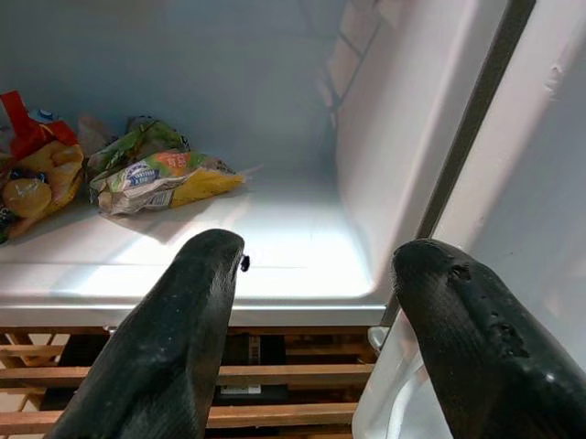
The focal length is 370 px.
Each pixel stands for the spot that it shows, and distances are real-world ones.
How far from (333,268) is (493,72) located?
0.552 ft

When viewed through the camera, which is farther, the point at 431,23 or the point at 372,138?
the point at 372,138

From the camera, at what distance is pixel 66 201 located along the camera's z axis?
1.011 ft

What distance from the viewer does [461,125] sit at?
197 millimetres

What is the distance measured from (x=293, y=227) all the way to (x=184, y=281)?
0.823 feet

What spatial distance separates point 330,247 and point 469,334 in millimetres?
238

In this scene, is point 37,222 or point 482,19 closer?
point 482,19

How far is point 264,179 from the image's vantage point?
14.89 inches

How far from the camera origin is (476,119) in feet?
0.619

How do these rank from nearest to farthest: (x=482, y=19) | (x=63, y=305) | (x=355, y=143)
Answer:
(x=482, y=19) < (x=63, y=305) < (x=355, y=143)

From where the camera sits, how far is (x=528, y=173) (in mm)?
120

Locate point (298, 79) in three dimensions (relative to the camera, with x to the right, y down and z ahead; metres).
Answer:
(0.005, -0.140, 0.382)

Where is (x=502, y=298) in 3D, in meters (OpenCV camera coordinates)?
(0.037, 0.015, 0.066)

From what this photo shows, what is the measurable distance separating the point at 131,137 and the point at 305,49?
0.186 m

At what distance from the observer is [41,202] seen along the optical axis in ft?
0.952

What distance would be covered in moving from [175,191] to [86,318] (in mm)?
118

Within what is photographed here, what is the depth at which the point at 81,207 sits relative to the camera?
0.319 meters

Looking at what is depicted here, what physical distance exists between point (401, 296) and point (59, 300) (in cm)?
24.8

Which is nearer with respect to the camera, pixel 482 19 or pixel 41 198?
pixel 482 19

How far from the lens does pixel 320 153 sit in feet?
1.379

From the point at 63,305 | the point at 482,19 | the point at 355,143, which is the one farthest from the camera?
the point at 355,143

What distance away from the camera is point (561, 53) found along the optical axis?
104 mm

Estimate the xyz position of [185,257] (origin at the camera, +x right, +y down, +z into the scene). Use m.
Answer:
(-0.023, 0.009, 0.080)
